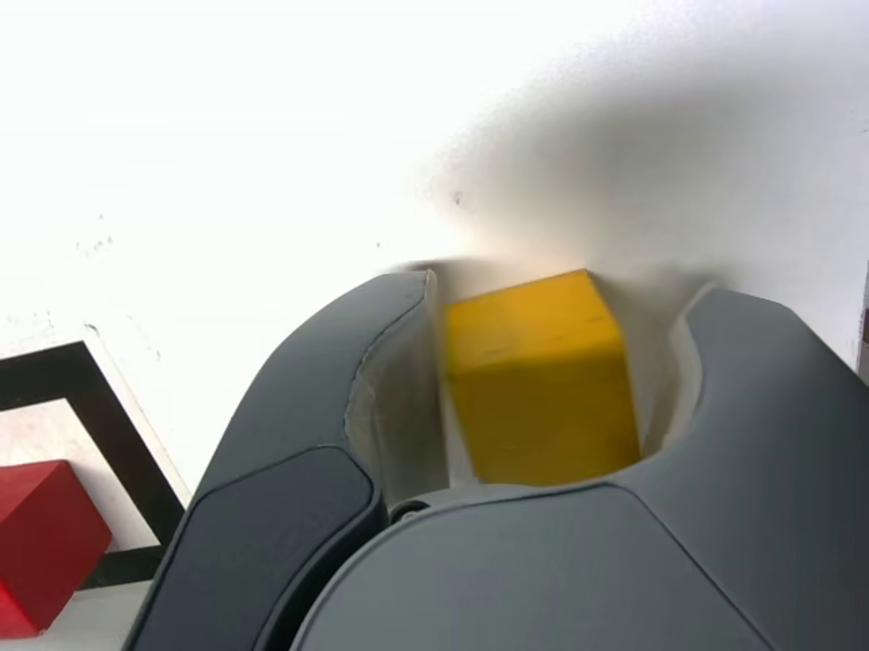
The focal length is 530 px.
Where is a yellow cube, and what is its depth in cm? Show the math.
Location: (543, 380)
Opposite edges: (454, 404), (627, 364)
Size in the image = √((627 - 454)² + (404 - 364)²) = 178 px
Real size ≈ 3.9 cm
Distance = focal length × real size / size in the image = 530 × 3.9 / 178 = 11.6 cm
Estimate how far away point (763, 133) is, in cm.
13.1
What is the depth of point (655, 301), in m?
0.152
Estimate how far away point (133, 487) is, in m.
0.195
